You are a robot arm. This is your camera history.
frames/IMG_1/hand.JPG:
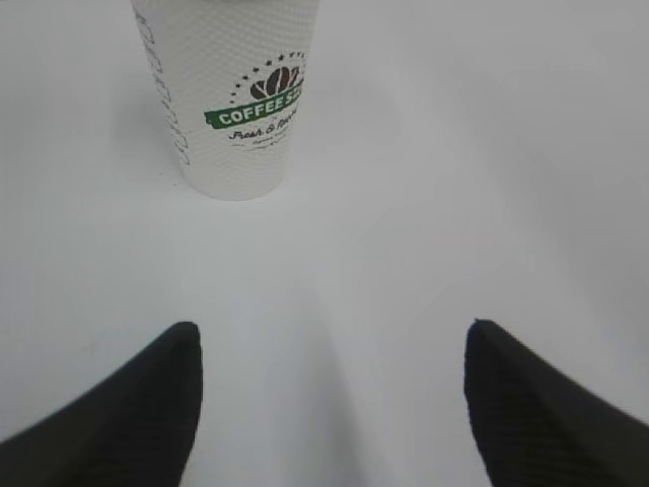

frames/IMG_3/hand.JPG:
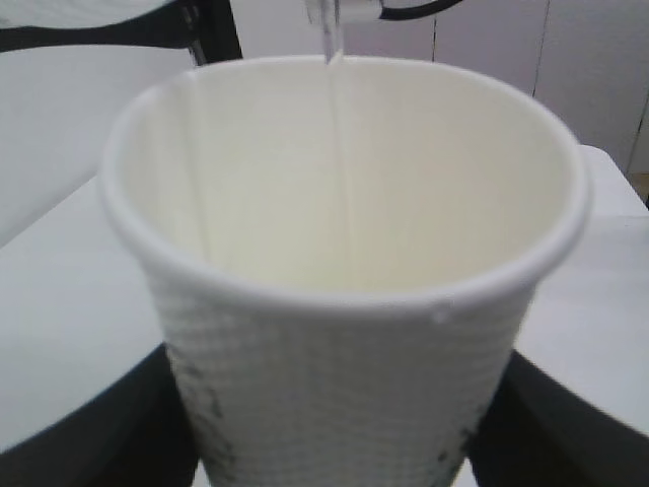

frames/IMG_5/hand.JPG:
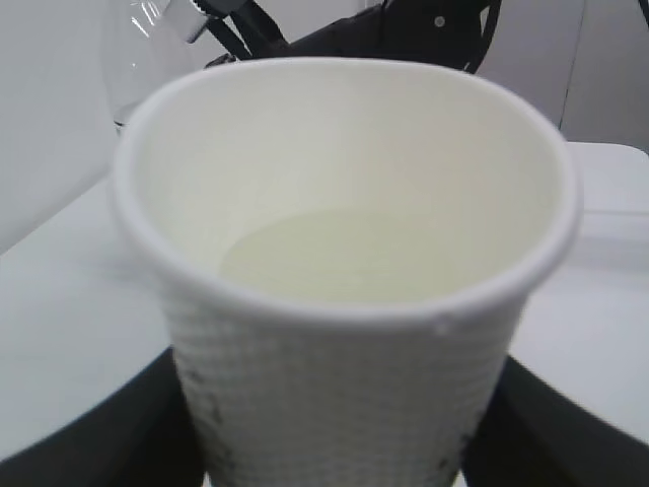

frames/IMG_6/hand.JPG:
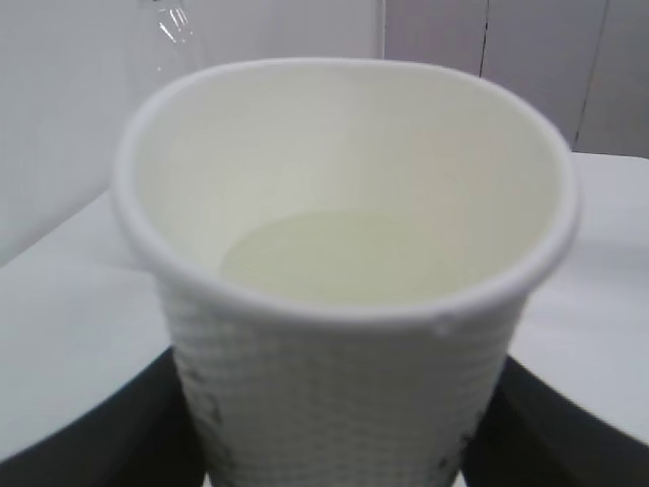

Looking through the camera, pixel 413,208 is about 13 centimetres away.
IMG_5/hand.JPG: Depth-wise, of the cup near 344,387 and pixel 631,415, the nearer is the cup near 344,387.
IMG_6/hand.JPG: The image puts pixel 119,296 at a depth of 39 centimetres.
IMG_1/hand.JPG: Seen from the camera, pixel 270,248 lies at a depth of 25 centimetres.
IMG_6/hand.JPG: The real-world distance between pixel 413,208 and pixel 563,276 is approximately 31 centimetres.
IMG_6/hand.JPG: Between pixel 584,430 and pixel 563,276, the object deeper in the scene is pixel 563,276.
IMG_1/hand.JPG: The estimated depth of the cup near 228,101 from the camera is 21 centimetres.
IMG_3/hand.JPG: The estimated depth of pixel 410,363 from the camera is 6 centimetres.
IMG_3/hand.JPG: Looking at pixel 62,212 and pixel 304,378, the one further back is pixel 62,212.
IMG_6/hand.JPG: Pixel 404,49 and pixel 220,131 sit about 202 centimetres from each other.
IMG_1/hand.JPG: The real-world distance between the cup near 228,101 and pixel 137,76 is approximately 15 centimetres.
